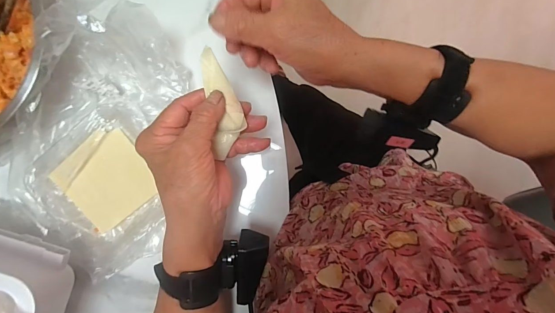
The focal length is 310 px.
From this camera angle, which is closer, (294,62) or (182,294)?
(294,62)

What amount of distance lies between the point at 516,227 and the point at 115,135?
1.215 feet

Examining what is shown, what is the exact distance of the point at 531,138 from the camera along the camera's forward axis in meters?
0.230

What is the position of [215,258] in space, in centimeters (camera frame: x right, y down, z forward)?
(-5.6, 9.2, 28.3)

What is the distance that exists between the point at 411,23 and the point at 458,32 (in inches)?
6.56

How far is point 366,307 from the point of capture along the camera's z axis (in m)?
0.205

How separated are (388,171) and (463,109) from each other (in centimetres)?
14.3

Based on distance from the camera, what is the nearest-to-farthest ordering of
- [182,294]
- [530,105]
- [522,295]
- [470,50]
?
[522,295]
[530,105]
[182,294]
[470,50]

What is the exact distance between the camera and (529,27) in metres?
1.103

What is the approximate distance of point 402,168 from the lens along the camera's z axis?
14.74 inches

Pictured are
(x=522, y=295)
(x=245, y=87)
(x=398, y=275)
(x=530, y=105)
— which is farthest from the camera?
(x=245, y=87)

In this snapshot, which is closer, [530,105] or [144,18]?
[530,105]

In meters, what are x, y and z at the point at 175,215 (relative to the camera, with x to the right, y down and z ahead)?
(-0.080, 0.046, 0.244)

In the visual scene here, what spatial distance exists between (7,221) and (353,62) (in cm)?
38.9

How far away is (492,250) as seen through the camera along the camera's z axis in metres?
0.205

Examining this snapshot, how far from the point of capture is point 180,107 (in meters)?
0.260

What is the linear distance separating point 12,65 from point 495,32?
1.323m

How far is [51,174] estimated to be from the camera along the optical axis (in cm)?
34.4

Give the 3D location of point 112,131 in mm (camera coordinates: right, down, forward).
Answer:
(-183, -28, 347)

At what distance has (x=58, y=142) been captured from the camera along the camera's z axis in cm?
35.0

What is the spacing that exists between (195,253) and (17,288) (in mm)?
135

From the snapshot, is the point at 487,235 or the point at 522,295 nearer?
the point at 522,295

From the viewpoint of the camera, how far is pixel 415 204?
0.261 meters
